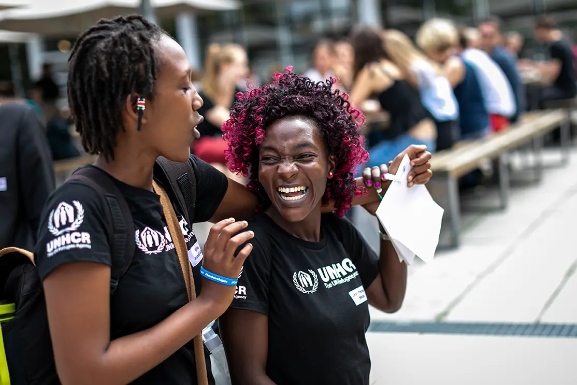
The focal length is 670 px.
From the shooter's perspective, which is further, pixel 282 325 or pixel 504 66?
pixel 504 66

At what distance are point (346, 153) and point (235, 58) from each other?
16.1 ft

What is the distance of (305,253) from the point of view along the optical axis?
2.15 m

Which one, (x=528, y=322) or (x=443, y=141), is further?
(x=443, y=141)

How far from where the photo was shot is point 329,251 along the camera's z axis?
223 cm

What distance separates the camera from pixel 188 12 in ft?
34.5

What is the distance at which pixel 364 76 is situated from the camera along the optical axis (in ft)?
23.2

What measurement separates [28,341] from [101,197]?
1.24 ft

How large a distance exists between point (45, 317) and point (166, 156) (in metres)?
0.48

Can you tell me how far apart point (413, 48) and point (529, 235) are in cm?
261

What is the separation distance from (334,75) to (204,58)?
930cm

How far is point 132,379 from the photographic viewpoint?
5.03 ft

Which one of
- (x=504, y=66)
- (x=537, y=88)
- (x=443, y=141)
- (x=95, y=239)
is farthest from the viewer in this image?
(x=537, y=88)

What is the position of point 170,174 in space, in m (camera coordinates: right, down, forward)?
(-0.34, -0.05, 1.93)

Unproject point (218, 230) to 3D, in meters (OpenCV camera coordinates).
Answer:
(-0.17, 0.09, 1.66)

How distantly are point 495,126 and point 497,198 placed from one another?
1.27 m

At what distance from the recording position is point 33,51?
19.1 m

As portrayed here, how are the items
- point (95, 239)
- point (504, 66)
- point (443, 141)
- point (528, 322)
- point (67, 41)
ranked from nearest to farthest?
point (95, 239)
point (528, 322)
point (443, 141)
point (504, 66)
point (67, 41)

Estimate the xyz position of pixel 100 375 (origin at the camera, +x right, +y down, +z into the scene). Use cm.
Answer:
(-41, 40, 147)

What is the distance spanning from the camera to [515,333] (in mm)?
4094

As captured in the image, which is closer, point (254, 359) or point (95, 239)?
point (95, 239)

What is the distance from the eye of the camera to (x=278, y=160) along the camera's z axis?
2.17 metres

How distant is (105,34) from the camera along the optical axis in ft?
5.29
